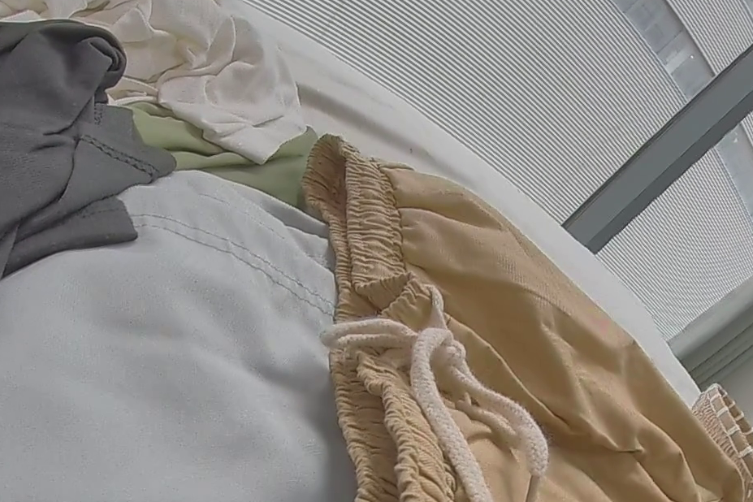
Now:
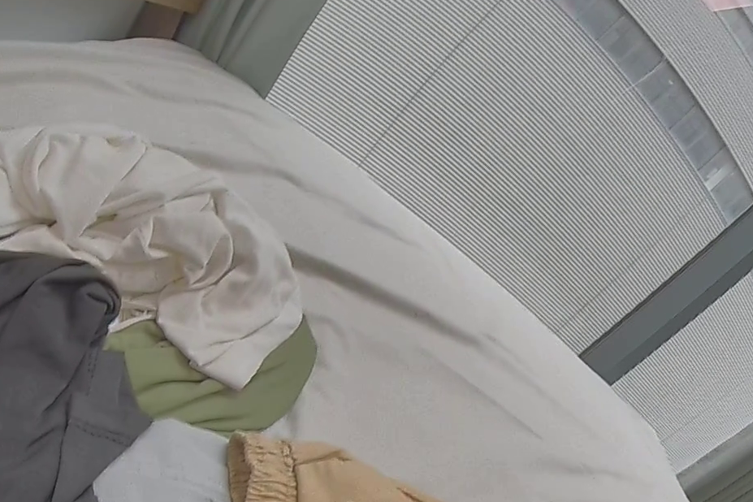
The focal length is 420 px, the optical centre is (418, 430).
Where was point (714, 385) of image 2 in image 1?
[696, 252]
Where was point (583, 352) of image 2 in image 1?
[561, 224]
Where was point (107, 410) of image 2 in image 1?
[124, 143]
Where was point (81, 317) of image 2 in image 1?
[84, 64]
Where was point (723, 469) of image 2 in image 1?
[701, 342]
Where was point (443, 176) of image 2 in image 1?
[404, 47]
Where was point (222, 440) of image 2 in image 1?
[258, 197]
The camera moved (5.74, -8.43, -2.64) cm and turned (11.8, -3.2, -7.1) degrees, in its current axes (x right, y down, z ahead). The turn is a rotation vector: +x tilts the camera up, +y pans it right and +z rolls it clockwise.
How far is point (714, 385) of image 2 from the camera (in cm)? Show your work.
Same point in image 1: (696, 252)
Lens distortion: too large to triangulate
Depth by eye ≈ 140.0 cm
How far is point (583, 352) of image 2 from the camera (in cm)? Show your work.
Same point in image 1: (561, 224)
Lens distortion: too large to triangulate
Depth by eye ≈ 145.7 cm
